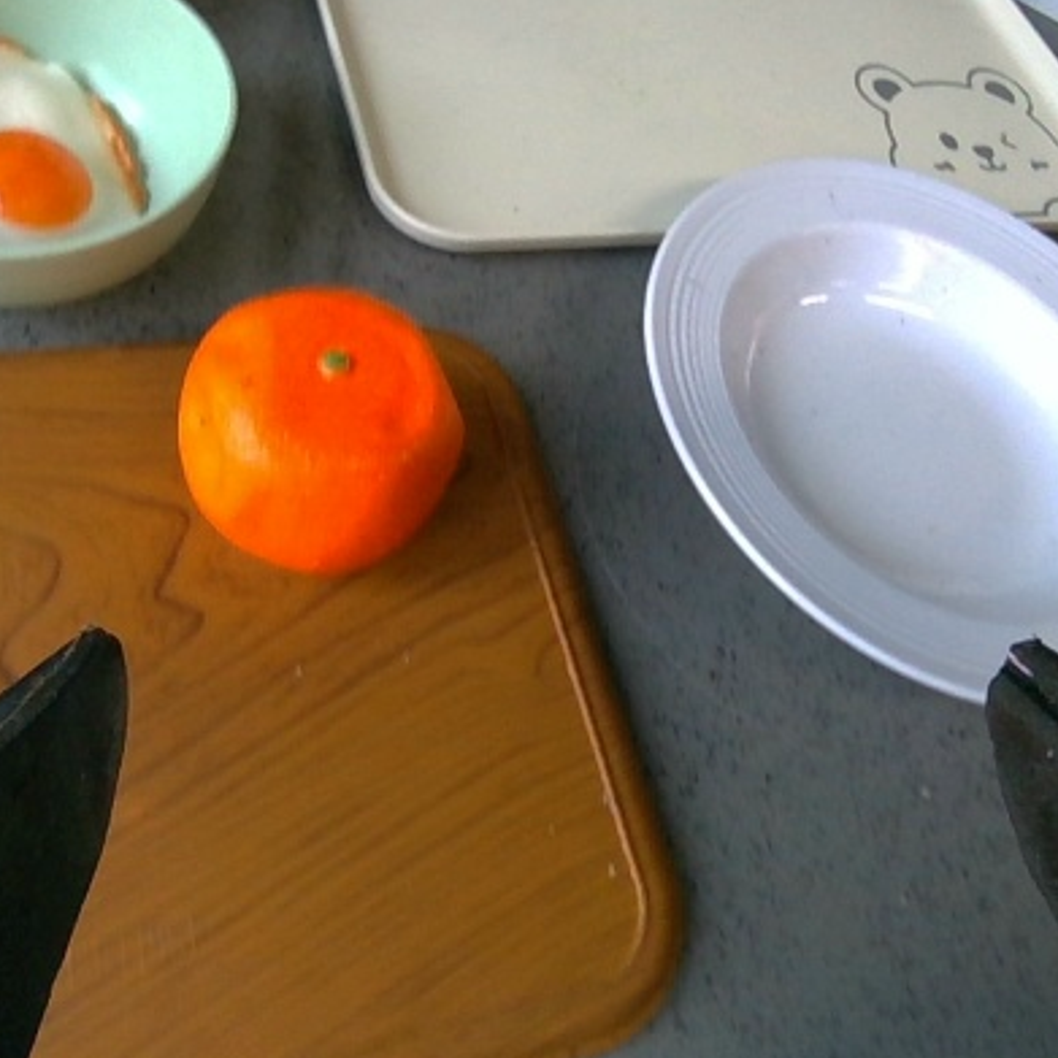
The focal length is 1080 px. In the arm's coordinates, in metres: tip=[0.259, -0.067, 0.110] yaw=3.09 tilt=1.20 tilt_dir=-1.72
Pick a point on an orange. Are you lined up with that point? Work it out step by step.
Orange: at (323, 426)
Spot straight below the gripper: (285, 1010)
Error right in the picture ≈ -0.013 m (measured parallel to the ground, though from here the point appears right of the landing spot)
Error up in the picture ≈ 0.111 m
Picture right, in the arm's axes = (cos(yaw), sin(yaw)) = (cos(3.09), sin(3.09)) = (-0.999, 0.052)
Picture up, in the arm's axes = (-sin(yaw), cos(yaw)) = (-0.052, -0.999)
Move = error right × picture right + error up × picture up = -0.013 × (-0.999, 0.052) + 0.111 × (-0.052, -0.999) = (0.007, -0.112) m
Goal = tip + move = (0.259, -0.067) + (0.007, -0.112) = (0.266, -0.179) m
Distance to move = √(0.007² + (-0.112)²) = 0.112 m
Lined up (within 0.02 m)? 0.112 ≥ 0.02, so no
